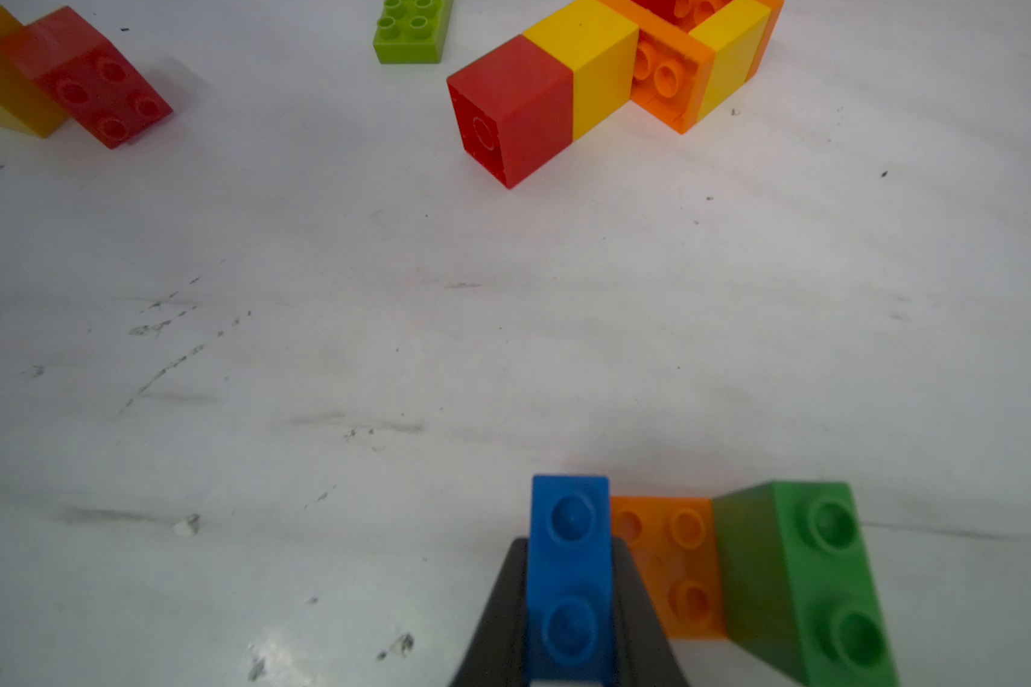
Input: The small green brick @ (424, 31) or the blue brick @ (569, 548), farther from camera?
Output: the small green brick
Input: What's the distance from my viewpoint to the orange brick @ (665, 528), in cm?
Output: approximately 10.3cm
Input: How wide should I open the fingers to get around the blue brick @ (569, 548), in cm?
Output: approximately 1.6cm
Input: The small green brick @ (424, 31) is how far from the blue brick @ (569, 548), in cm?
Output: approximately 22.5cm
